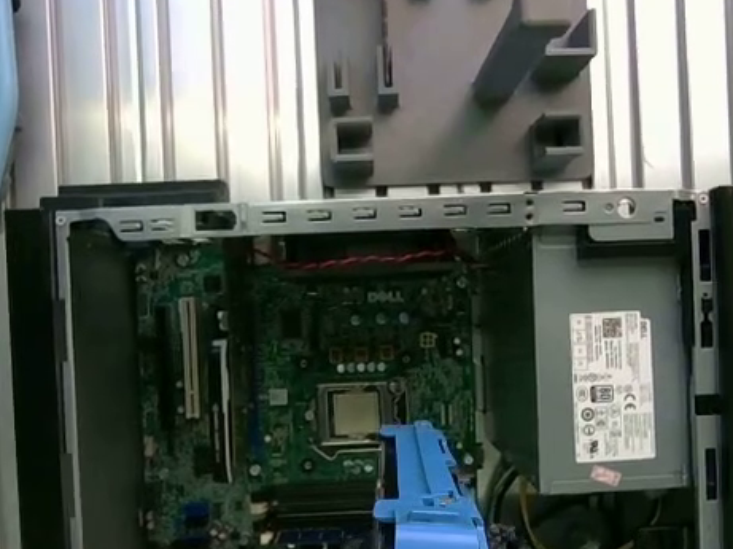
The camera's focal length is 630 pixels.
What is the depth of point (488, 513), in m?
0.47
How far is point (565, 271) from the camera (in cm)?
32.5
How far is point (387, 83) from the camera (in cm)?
44.7
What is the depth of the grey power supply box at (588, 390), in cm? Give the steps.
Physical size: about 12.5 cm
Edge pixels: (581, 250), (593, 490)
Apparent size = sqrt((593 - 581)^2 + (490 - 250)^2) = 240 px
Distance from the camera = focal length * physical size / apparent size = 630 * 12.5 / 240 = 32.8 cm
